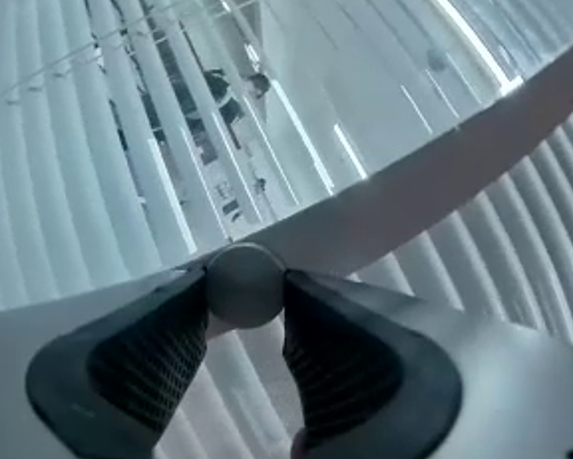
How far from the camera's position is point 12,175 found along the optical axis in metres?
0.138

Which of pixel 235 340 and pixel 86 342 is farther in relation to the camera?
pixel 235 340

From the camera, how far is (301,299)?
0.111 meters

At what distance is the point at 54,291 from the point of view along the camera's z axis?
138 millimetres

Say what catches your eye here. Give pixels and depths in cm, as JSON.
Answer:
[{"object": "knob", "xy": [243, 289], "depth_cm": 12.3}]

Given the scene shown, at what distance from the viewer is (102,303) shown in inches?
5.40

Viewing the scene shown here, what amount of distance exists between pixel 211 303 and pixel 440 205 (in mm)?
109

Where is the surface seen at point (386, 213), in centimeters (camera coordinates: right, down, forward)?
(4.5, -0.6, 13.7)

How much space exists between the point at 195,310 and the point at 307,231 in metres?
0.056

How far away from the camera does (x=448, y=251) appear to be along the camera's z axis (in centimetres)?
14.5

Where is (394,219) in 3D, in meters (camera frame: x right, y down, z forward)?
(0.049, -0.003, 0.137)

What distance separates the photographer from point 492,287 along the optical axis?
14.8 centimetres

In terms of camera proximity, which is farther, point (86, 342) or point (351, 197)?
point (351, 197)

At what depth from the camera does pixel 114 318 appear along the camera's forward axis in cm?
7.7

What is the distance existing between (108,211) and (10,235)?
0.068 meters

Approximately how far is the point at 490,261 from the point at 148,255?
169mm

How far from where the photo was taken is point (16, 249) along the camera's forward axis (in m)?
0.138
